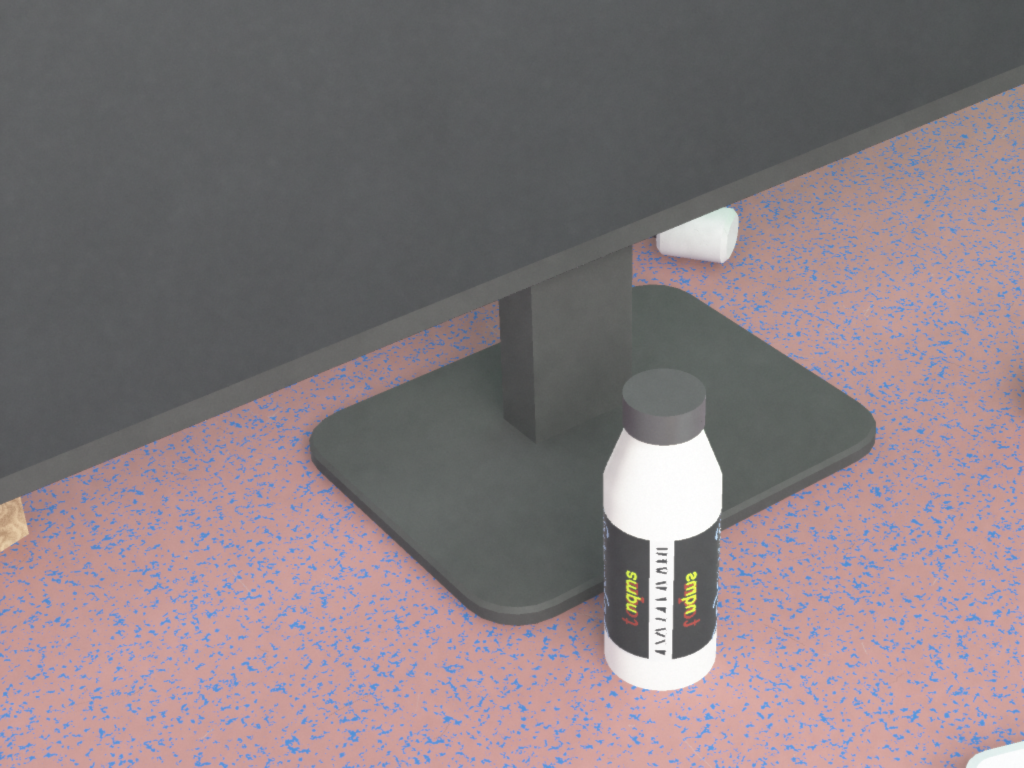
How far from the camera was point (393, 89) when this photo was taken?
0.705 m

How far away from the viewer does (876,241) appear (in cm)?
101.1

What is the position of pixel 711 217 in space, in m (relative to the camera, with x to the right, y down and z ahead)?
(0.103, -0.086, 0.989)

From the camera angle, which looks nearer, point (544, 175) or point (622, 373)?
point (544, 175)

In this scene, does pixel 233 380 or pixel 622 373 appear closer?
pixel 233 380

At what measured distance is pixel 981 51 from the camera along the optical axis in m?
0.902

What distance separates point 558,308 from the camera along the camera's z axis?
0.825 m

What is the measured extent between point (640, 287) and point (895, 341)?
0.129 meters

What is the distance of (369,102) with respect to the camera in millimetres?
701

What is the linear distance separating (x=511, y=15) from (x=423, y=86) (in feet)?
0.146

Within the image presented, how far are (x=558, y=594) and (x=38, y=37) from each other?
306 mm

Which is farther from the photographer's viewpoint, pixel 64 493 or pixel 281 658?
pixel 64 493

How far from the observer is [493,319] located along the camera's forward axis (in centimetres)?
96.1

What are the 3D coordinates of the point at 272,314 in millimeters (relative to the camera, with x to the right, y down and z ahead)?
(-90, -26, 720)

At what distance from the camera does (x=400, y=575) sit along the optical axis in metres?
0.801

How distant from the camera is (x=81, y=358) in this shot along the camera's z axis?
677 mm

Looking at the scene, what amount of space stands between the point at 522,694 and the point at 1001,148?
1.688 feet

